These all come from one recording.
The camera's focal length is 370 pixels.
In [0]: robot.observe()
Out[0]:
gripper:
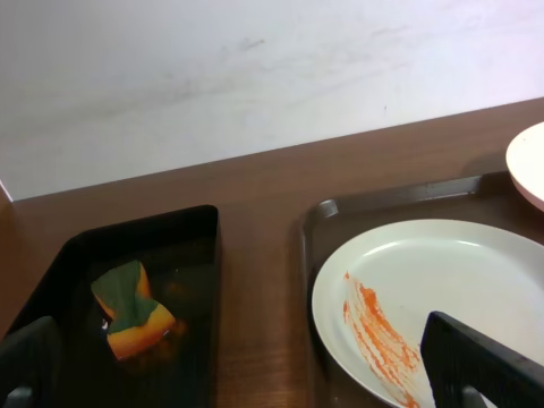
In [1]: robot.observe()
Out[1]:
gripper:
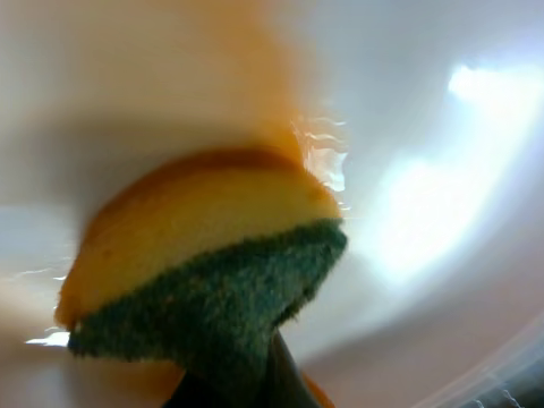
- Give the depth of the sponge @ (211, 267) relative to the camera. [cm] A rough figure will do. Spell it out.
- Seven centimetres.
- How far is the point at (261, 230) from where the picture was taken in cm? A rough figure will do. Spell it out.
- Seven centimetres.
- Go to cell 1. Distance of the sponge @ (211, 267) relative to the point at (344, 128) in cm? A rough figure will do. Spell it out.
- Four centimetres.
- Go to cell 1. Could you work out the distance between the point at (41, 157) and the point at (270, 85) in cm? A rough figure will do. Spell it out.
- Four centimetres.
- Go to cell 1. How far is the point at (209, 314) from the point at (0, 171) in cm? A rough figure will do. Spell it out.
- Five centimetres.
